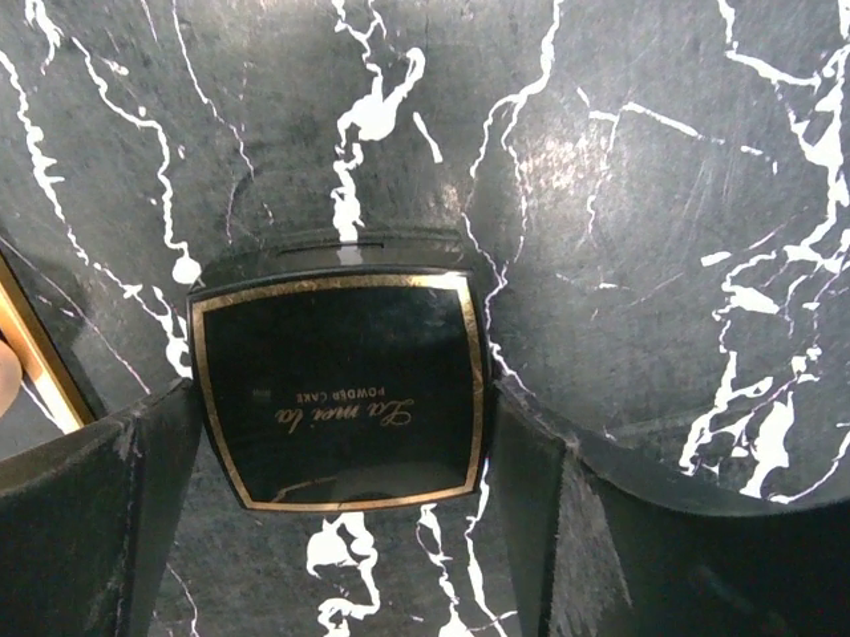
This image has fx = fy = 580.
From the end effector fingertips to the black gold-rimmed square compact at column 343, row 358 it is 2.5 centimeters.
